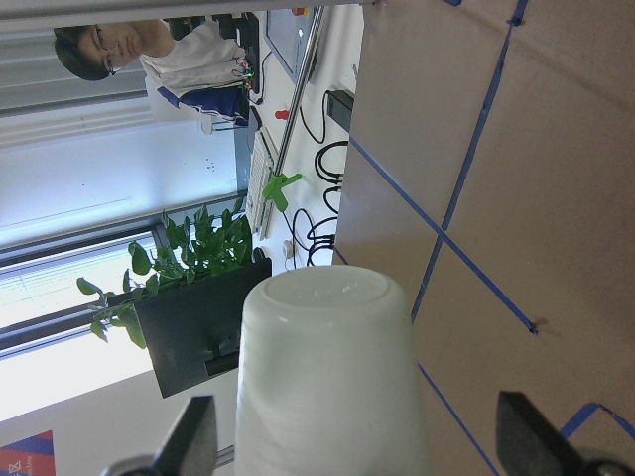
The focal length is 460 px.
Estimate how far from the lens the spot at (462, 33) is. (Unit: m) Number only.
0.461

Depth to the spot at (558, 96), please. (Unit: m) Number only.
0.387

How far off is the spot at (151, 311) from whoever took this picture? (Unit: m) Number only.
1.004

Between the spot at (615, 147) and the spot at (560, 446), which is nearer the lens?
spot at (560, 446)

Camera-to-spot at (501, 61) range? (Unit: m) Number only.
0.428

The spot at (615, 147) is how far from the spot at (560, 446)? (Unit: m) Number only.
0.320

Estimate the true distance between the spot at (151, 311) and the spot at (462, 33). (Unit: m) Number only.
0.829

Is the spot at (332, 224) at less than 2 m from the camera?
yes

